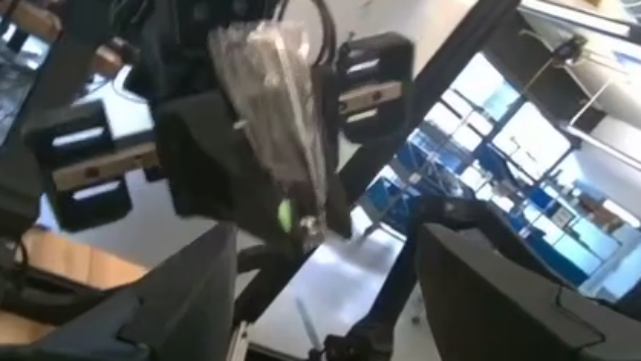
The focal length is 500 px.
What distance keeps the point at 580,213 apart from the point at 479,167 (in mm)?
1061

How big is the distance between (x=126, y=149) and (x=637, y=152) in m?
5.735

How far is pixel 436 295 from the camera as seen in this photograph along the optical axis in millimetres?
97

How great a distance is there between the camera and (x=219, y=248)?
88 millimetres

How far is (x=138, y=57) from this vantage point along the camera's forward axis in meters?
0.314

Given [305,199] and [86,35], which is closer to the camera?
[305,199]

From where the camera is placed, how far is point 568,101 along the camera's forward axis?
5383 millimetres

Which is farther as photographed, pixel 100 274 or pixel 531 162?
pixel 531 162

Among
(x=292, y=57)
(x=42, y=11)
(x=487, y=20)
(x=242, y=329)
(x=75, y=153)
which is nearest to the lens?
(x=292, y=57)

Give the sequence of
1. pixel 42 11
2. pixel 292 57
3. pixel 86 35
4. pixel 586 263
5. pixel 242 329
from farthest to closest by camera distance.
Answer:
1. pixel 586 263
2. pixel 42 11
3. pixel 242 329
4. pixel 86 35
5. pixel 292 57

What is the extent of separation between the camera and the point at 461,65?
626mm

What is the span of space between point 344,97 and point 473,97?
17.547 feet

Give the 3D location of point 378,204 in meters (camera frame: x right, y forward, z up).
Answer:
(0.605, 5.315, -0.246)

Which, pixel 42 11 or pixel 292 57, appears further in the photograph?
pixel 42 11

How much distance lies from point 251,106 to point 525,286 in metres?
0.124

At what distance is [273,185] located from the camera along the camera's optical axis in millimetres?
187

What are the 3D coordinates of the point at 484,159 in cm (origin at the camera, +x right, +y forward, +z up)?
(171.4, 532.0, 22.2)

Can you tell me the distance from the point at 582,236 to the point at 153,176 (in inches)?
220.47

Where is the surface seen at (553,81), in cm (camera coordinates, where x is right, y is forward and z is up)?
(245.6, 533.9, 105.0)

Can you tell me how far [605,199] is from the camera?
507.4 cm

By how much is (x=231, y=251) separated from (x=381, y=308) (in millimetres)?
761

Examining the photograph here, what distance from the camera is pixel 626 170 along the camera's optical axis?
197.53 inches

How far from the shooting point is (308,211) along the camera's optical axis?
0.183 meters
